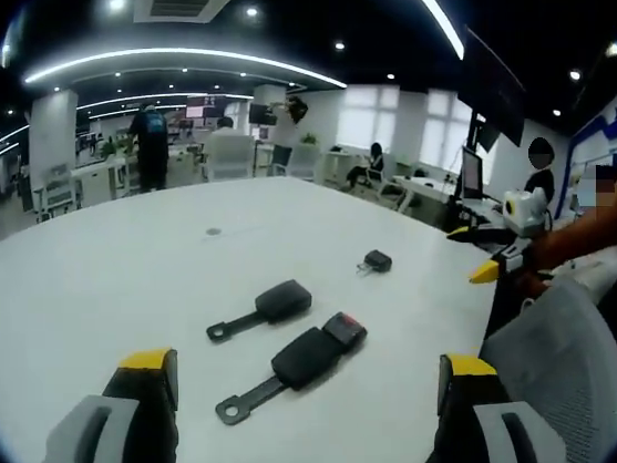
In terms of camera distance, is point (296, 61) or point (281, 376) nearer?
point (281, 376)

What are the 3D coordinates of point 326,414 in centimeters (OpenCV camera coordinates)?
(1.9, 18.6, 18.6)

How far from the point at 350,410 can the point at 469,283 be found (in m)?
0.441

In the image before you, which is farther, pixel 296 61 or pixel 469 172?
pixel 296 61

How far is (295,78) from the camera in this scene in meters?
5.093

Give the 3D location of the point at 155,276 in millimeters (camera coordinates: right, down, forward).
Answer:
(-264, 75, 341)

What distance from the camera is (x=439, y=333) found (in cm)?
30.6

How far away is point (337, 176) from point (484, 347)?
4454 millimetres

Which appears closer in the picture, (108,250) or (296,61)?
(108,250)

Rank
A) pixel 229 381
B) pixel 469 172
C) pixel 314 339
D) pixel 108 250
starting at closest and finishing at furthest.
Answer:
pixel 229 381 → pixel 314 339 → pixel 108 250 → pixel 469 172

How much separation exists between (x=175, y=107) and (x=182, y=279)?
6.162m

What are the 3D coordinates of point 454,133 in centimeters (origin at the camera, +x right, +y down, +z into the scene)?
(296.5, -202.8, 382.2)

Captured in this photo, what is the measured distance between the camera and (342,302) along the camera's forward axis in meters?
0.363

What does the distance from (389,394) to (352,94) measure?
6.100m

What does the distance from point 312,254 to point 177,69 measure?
5736 millimetres

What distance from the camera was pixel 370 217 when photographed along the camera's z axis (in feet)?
2.657

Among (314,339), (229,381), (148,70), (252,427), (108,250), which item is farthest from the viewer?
(148,70)

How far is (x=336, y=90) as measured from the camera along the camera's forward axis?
527.4 centimetres

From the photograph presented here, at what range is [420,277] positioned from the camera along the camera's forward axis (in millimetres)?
464

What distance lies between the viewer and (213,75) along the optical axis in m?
4.534

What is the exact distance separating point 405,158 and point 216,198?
4782 millimetres

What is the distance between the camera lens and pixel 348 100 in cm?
516.2

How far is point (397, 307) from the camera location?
14.35 inches
